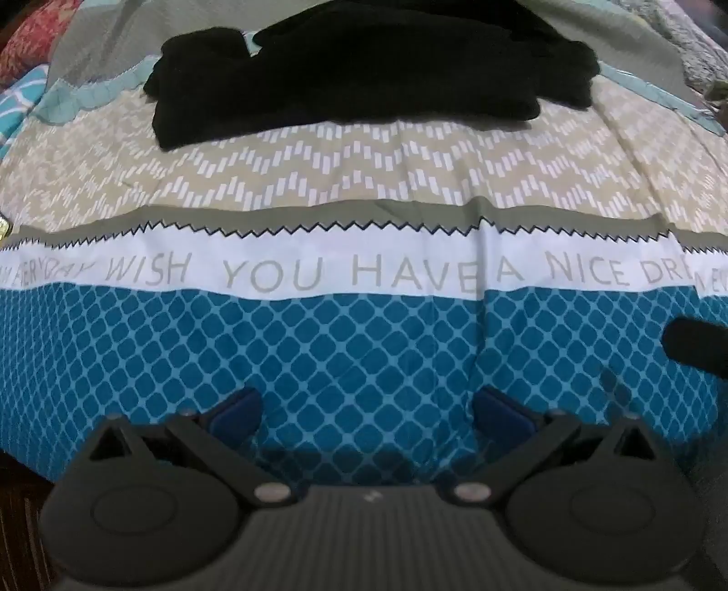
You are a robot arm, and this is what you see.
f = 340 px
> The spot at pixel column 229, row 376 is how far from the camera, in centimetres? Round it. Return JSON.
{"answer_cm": 13}
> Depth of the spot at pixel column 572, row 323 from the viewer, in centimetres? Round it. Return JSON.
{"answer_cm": 14}
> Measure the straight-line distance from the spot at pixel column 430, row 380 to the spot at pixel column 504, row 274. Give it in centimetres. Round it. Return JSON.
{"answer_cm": 6}
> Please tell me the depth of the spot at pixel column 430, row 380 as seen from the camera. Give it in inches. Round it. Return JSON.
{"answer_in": 5}
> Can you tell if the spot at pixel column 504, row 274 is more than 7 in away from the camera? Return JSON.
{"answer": false}
